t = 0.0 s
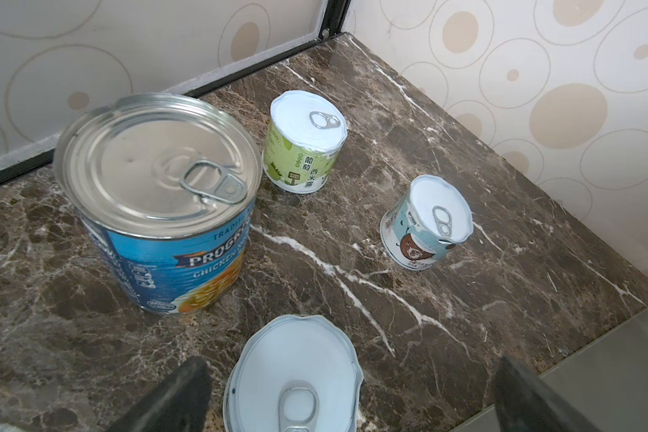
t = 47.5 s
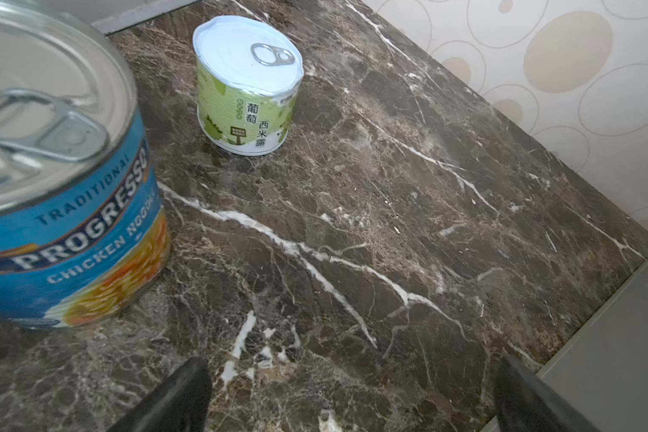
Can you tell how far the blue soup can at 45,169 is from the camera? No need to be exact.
3 inches

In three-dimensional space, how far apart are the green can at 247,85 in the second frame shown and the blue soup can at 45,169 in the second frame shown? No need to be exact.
5 inches

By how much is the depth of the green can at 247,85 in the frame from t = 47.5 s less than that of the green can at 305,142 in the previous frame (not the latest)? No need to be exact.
3 inches

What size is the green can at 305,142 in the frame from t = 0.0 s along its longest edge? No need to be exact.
4 inches

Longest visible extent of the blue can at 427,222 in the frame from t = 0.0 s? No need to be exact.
4 inches

